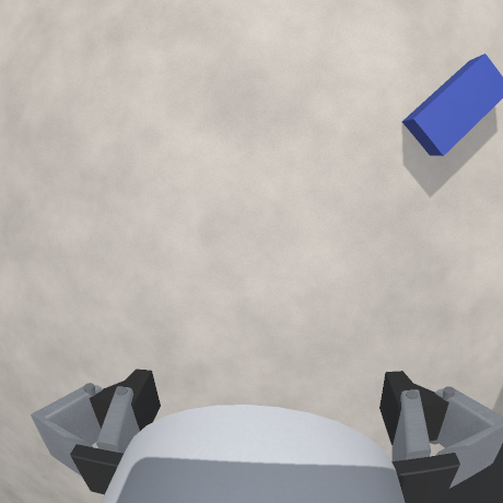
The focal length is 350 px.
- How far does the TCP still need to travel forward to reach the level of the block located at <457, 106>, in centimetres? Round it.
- Looking down the gripper's axis, the fingertips are behind the block located at <457, 106> by 7 cm.
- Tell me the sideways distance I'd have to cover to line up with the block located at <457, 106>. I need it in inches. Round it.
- Taken left-right from the claw, the block located at <457, 106> is located 4 in right.
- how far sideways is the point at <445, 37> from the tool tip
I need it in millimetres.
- The TCP must translate sideways to align with the point at <445, 37>, by 107 mm right.
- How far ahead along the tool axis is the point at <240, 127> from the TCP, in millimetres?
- For the fingertips to be even with the point at <240, 127>, the arm must advance 93 mm.
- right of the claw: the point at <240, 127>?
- nope
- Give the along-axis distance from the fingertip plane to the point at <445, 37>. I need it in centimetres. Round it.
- Projected onto the approach axis, the distance from the fingertips to the point at <445, 37> comes to 10 cm.
